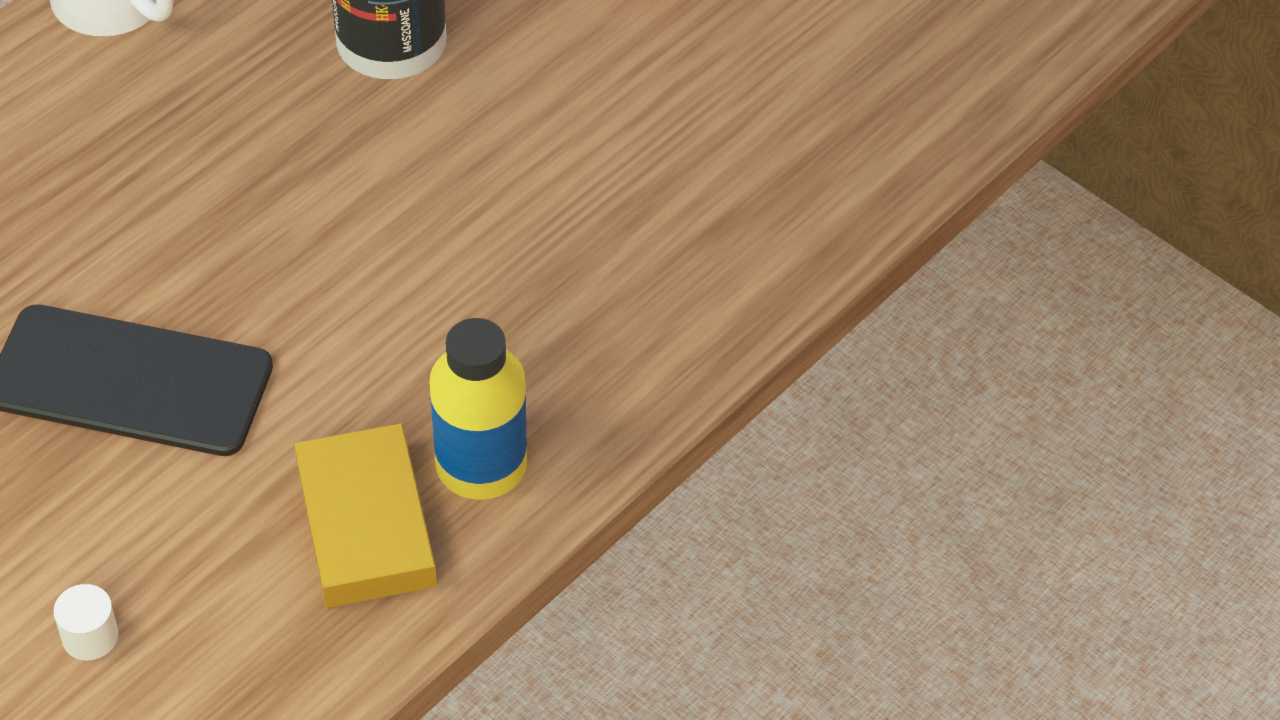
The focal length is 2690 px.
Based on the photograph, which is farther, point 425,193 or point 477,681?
point 477,681

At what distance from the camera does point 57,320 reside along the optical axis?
147.1 cm

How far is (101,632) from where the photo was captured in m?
1.340

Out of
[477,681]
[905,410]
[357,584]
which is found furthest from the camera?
[905,410]

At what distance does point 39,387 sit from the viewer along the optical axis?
1444 millimetres

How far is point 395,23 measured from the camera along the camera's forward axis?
1.556m

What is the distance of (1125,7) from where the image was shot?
64.59 inches

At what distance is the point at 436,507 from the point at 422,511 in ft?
0.088

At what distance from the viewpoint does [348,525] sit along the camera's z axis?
138.1cm

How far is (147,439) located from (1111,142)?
137.3 centimetres

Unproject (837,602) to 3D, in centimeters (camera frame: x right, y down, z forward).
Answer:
(17.3, 21.3, 235.9)

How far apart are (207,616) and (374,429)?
0.433 feet

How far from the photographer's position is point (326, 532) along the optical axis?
1.378 metres

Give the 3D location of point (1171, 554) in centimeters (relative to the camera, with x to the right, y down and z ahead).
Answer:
(47.4, 17.3, 239.6)

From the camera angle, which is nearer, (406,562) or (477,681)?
(406,562)

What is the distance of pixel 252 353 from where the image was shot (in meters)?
1.461

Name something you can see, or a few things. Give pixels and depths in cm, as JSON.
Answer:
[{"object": "bottle", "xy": [478, 412], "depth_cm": 135.6}, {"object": "phone", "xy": [132, 379], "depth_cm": 144.9}]

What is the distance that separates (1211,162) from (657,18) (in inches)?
39.76
